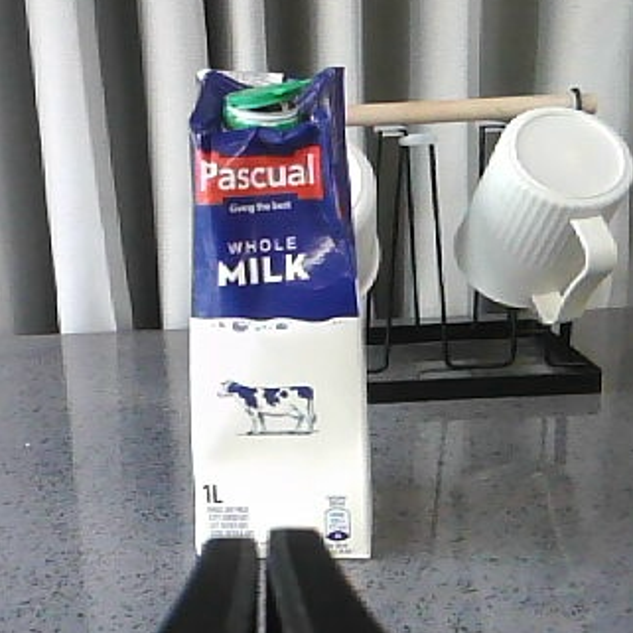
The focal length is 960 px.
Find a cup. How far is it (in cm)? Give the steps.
Pixel: (533, 247)
Opposite edges: (510, 305), (592, 120)
Span in the image = sqrt((592 - 510)**2 + (305 - 120)**2) = 202 px
Actual span ~ 11.6 cm
Distance = focal length * actual span / span in the image = 960 * 11.6 / 202 = 55.1 cm
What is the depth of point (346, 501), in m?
0.40
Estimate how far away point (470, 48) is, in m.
0.72
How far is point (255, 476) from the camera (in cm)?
39.3
